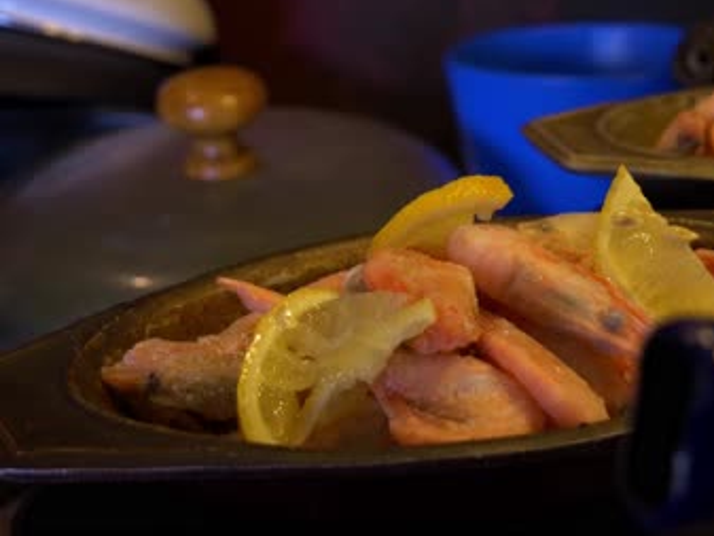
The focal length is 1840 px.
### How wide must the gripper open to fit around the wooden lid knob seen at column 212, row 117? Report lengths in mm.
46mm

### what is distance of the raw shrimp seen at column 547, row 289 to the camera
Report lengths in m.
0.535m

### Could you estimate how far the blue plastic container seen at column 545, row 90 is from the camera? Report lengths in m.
0.928m

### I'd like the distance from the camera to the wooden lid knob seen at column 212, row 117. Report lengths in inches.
32.5in

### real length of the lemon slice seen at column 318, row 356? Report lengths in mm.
59mm

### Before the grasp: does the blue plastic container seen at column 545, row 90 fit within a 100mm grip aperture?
Nope

